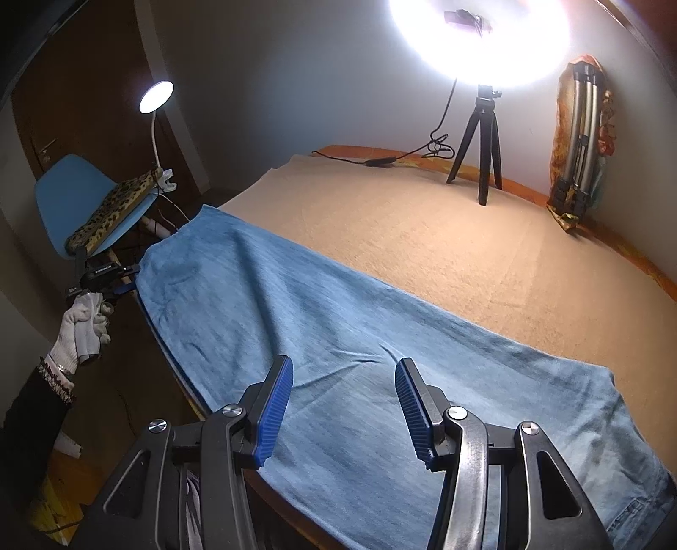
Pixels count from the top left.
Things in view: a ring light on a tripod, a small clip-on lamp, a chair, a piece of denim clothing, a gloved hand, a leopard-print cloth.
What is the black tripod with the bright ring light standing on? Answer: The tripod is standing on the beige-covered table.
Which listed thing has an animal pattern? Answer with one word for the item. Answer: Cloth
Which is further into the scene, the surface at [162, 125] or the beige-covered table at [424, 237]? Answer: The surface at [162, 125].
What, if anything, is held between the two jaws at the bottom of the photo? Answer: Nothing, the jaws are open
